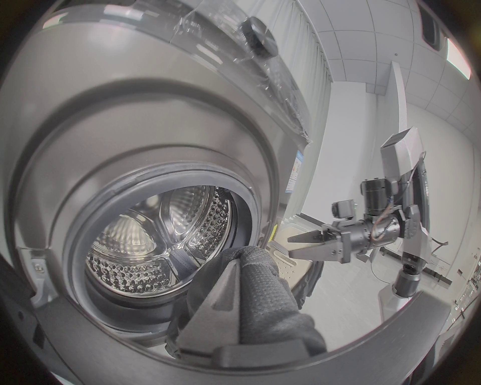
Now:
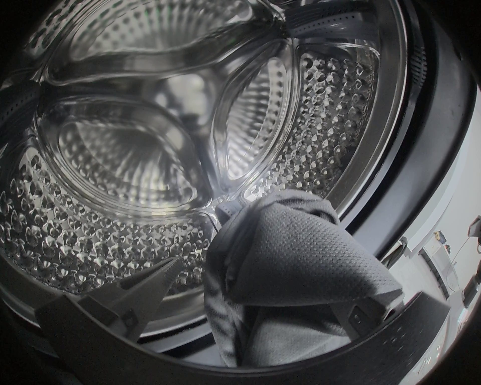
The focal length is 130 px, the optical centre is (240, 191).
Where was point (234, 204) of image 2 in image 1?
[182, 251]
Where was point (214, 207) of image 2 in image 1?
[169, 253]
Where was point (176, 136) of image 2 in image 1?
[143, 218]
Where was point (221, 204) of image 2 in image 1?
[173, 251]
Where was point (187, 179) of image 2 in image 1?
[150, 238]
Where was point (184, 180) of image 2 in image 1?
[149, 239]
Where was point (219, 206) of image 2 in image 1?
[172, 252]
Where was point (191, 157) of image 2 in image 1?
[152, 227]
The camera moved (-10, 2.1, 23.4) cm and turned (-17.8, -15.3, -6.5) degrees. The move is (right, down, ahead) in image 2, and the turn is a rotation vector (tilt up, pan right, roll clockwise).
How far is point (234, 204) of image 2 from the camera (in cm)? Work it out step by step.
In image 1: (182, 251)
Lens distortion: too large to triangulate
Depth: about 31.0 cm
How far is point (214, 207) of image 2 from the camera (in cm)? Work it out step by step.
In image 1: (169, 253)
Lens distortion: too large to triangulate
Depth: about 31.9 cm
